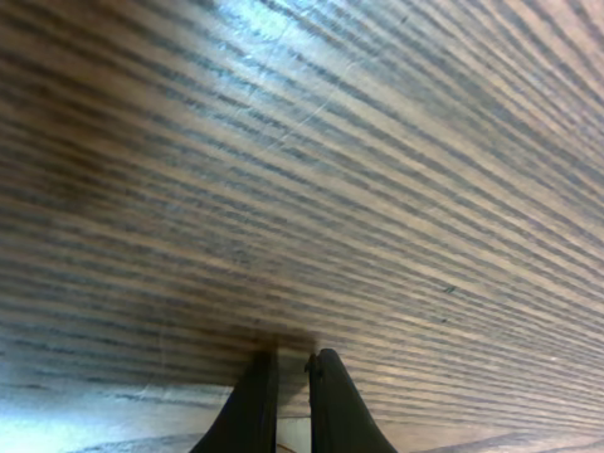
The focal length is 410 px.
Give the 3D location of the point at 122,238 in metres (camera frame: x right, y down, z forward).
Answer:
(-0.032, 0.002, 0.071)

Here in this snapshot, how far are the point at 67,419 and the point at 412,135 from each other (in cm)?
9.2

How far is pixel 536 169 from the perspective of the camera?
0.337 feet

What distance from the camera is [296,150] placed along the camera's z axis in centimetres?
7.7

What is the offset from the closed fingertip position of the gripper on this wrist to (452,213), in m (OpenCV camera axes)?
(0.040, -0.037, 0.003)

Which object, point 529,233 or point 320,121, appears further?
point 529,233

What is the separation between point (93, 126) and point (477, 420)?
0.148m

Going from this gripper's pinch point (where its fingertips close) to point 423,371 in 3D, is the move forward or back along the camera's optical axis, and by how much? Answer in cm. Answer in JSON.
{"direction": "forward", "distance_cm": 2.4}

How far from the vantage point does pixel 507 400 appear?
0.144 meters

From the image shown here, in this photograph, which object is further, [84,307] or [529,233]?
[529,233]

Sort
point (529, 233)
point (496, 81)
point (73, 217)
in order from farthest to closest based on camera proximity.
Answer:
point (529, 233) → point (496, 81) → point (73, 217)

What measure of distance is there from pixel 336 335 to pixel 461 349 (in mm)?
45

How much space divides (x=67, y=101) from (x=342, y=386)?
0.066 metres

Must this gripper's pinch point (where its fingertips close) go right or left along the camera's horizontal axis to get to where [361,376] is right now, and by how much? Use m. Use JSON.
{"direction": "right", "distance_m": 0.020}

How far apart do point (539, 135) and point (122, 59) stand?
0.301 feet

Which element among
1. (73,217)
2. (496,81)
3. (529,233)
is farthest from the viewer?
(529,233)

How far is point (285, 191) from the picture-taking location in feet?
0.260

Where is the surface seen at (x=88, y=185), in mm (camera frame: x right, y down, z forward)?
(-35, -7, 66)

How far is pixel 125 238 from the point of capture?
0.234 ft

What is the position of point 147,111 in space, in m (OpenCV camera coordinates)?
(-0.025, -0.018, 0.064)

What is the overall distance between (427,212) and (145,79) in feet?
0.214

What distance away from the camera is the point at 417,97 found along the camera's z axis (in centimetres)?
8.2

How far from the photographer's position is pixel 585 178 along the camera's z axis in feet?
0.364

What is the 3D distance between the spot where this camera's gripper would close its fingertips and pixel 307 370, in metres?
0.008

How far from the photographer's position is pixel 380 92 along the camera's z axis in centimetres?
7.8

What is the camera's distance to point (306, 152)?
7.8 centimetres
